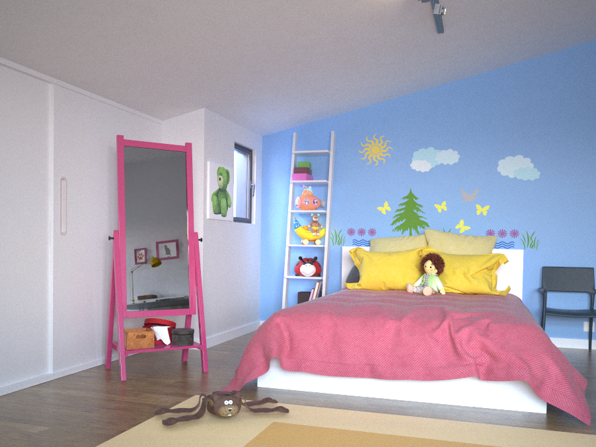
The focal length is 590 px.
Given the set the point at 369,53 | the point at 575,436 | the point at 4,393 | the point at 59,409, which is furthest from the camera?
the point at 369,53

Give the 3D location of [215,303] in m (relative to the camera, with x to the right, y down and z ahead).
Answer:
(-0.66, 0.64, 4.67)

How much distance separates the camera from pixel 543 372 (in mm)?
2754

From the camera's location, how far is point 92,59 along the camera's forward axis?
131 inches

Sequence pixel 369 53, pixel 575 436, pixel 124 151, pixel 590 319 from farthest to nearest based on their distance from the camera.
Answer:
pixel 590 319, pixel 369 53, pixel 124 151, pixel 575 436

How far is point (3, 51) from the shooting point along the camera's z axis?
3.04m

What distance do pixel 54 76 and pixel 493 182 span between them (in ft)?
11.4

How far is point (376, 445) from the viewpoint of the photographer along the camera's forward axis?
233 centimetres

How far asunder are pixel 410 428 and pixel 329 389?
701 mm

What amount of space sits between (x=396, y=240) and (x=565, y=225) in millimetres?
1387

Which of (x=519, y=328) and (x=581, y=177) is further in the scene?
(x=581, y=177)

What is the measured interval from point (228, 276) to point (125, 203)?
1455mm

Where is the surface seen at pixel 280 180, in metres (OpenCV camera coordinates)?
(-0.17, -0.40, 5.58)

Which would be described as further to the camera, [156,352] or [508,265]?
[508,265]

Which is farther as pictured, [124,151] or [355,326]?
[124,151]

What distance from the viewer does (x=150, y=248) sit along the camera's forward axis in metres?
3.72

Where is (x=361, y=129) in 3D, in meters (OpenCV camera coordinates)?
(0.58, -0.85, 5.37)

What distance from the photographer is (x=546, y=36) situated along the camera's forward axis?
4488mm

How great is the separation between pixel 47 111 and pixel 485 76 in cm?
350

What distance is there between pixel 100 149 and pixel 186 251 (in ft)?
2.86

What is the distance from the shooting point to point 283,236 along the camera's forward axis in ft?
18.2

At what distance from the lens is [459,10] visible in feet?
12.1

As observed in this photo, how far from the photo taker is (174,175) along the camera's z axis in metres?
3.87
